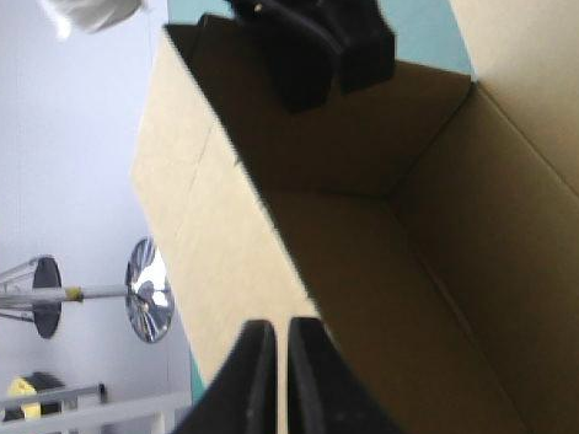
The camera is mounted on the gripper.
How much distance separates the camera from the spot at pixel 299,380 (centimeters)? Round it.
Estimated at 9 centimeters.
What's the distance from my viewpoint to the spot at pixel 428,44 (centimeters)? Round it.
That's 41 centimeters.
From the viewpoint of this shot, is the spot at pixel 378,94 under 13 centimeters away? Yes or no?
No
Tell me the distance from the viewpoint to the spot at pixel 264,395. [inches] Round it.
I'd say 4 inches.
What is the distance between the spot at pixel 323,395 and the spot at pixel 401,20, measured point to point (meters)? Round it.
Close to 0.39 meters.
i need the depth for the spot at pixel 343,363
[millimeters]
Roughly 99 millimeters.
